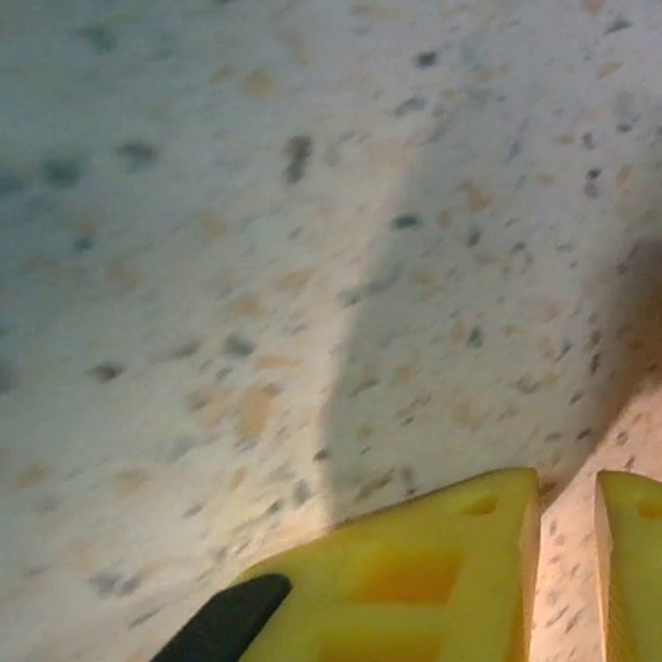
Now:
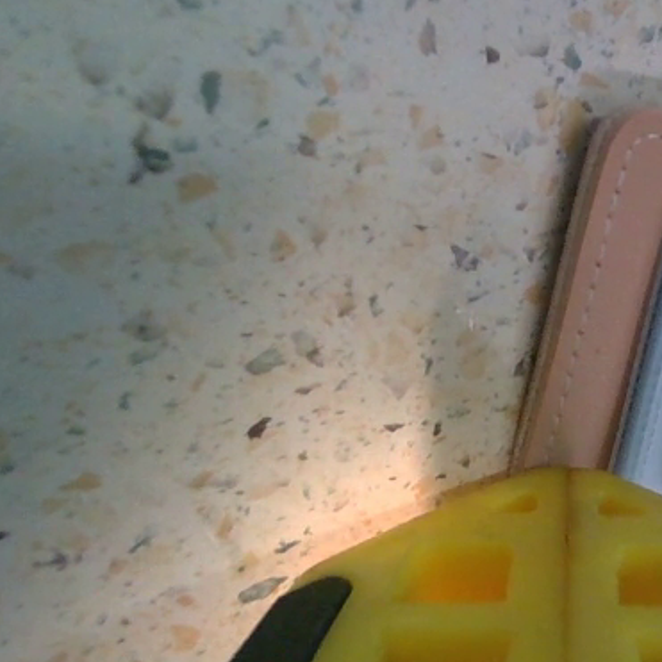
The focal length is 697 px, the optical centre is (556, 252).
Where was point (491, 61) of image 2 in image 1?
[109, 377]
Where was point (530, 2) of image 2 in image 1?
[158, 304]
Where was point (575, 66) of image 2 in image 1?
[245, 353]
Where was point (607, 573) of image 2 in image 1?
on the gripper
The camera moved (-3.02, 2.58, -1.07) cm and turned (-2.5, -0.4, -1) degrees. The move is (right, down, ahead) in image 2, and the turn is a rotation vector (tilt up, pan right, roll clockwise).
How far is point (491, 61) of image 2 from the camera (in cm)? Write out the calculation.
Same point in image 1: (109, 377)
Lens distortion: small
Corrected for the turn = (109, 377) rotated by (2.5, 0.4, 1) degrees = (117, 338)
Parallax in x = 117 - 491 = -374 px
Pixels from centre = 117 - 556 = -439 px
Depth = (focal length × move right - pixels from centre × move ahead) / parallax = (697 × (-3.02) - (-439) × (-1.07)) / (-374) = (-2104.94 - 469.73) / (-374) = -2574.67 / (-374) = 6.9 cm
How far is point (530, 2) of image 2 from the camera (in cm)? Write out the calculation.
Same point in image 1: (158, 304)
Lens distortion: small
Corrected for the turn = (158, 304) rotated by (2.5, 0.4, 1) degrees = (165, 266)
Parallax in x = 165 - 530 = -365 px
Pixels from centre = 165 - 556 = -391 px
Depth = (focal length × move right - pixels from centre × move ahead) / parallax = (697 × (-3.02) - (-391) × (-1.07)) / (-365) = (-2104.94 - 418.37) / (-365) = -2523.31 / (-365) = 6.9 cm
